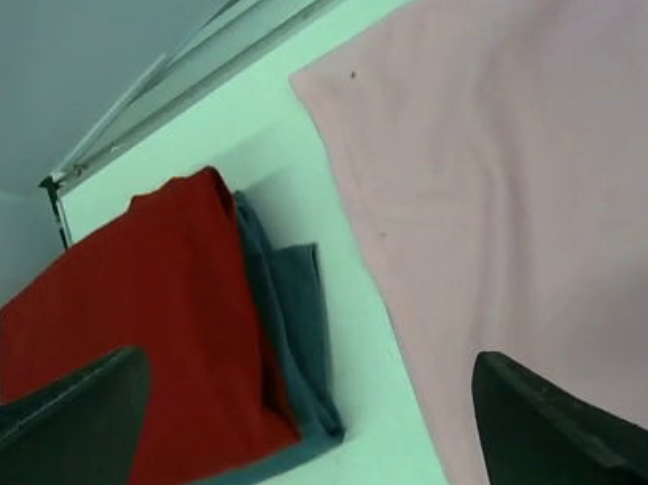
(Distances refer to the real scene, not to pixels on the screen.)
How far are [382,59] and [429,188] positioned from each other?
0.317ft

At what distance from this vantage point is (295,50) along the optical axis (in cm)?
47.4

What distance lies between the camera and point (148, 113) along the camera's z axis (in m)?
0.546

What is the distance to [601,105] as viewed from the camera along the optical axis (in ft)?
1.204

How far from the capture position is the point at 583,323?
364 mm

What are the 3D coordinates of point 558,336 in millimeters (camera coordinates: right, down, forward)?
(141, 57, 370)

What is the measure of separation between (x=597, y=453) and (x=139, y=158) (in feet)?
1.693

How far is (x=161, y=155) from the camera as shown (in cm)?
53.5

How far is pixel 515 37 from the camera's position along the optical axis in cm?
39.4

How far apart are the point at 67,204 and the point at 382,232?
331 mm

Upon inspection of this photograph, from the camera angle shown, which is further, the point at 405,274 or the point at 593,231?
the point at 405,274

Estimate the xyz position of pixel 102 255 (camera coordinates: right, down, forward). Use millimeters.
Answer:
(-157, 9, 443)

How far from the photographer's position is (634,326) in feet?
1.149

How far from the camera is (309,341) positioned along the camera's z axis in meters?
0.441

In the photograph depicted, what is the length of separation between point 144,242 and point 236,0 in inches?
8.23

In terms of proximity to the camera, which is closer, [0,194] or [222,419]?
[222,419]

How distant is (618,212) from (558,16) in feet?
0.409

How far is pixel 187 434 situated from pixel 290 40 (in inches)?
11.54

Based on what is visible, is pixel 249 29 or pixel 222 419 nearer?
pixel 222 419

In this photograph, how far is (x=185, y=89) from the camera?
0.526m

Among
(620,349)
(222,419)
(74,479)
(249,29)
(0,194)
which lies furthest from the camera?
(0,194)

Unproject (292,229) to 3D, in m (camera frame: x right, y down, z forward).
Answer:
(-0.024, -0.009, 0.466)

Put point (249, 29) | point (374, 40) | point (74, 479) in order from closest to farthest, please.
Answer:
point (74, 479) < point (374, 40) < point (249, 29)
